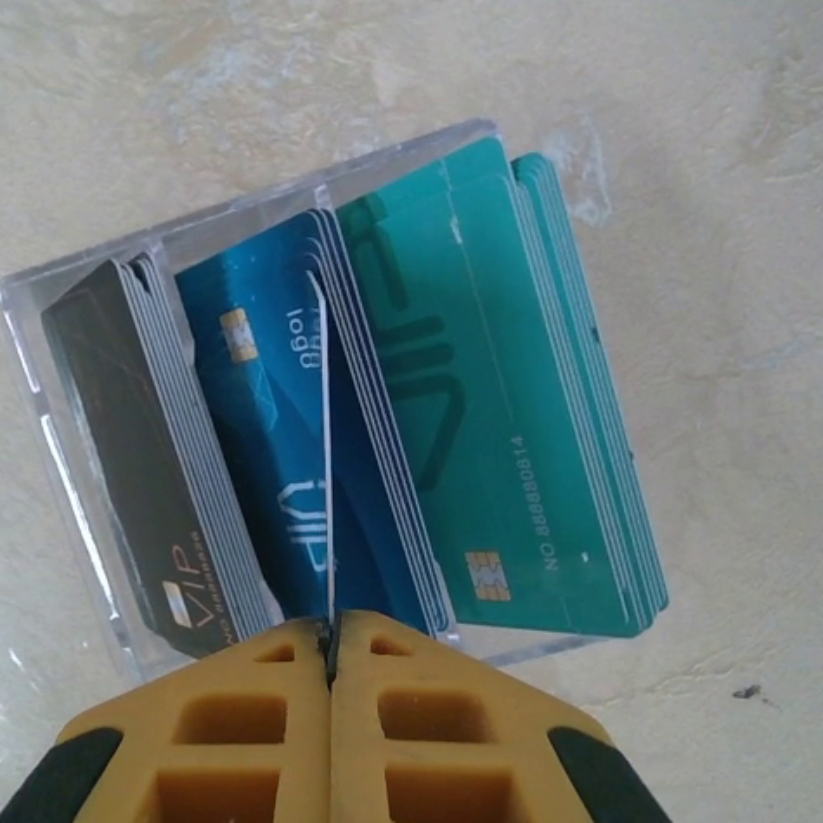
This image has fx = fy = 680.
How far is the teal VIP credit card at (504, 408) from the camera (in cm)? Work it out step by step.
Actual size ≈ 9.2 cm
Opposite edges: (434, 163), (568, 631)
Apparent size = sqrt((568 - 434)^2 + (631 - 163)^2) = 487 px
Distance = focal length * actual size / apparent size = 680 * 9.2 / 487 = 12.8 cm
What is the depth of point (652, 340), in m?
0.196
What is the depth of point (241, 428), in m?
0.149
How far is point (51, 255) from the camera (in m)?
0.179
